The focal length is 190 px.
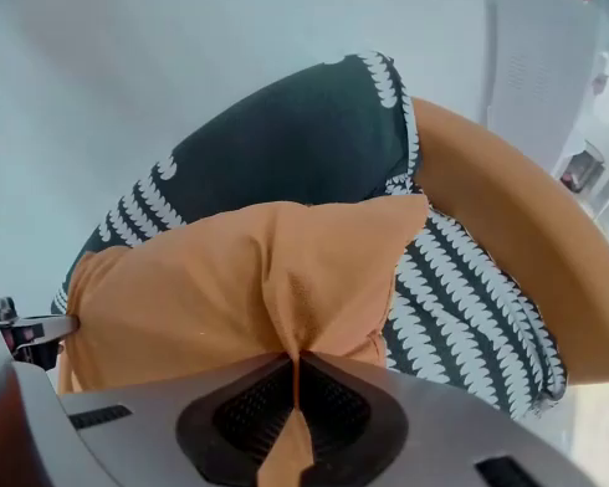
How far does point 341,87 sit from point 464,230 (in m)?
0.322

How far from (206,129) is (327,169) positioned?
0.233m

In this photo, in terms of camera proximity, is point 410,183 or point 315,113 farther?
point 410,183

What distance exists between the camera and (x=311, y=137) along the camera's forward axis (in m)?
0.316

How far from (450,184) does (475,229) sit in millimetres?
87

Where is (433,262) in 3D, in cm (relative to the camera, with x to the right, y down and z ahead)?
(19.8, 2.7, 25.4)

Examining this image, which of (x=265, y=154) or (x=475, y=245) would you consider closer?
(x=475, y=245)

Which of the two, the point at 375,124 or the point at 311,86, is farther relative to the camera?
the point at 375,124

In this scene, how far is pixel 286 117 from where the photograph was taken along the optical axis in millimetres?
293

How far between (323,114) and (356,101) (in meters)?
0.064

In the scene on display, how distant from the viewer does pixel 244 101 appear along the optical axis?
0.897 feet

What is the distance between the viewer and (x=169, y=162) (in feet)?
0.963

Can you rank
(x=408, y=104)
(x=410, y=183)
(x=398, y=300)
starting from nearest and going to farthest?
(x=398, y=300) < (x=408, y=104) < (x=410, y=183)

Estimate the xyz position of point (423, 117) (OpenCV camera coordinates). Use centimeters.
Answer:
(21.1, -23.0, 27.2)

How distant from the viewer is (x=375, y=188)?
1.284 ft

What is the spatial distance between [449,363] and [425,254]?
0.533ft

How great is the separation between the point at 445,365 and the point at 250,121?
0.467 metres

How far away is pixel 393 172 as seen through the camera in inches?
14.48

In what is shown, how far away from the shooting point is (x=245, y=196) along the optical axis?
364mm

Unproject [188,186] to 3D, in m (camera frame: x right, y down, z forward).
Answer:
(-0.225, -0.113, 0.326)

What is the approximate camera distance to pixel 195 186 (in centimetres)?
33.0

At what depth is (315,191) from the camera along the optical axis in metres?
0.383

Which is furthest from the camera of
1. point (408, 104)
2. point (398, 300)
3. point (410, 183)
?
point (410, 183)
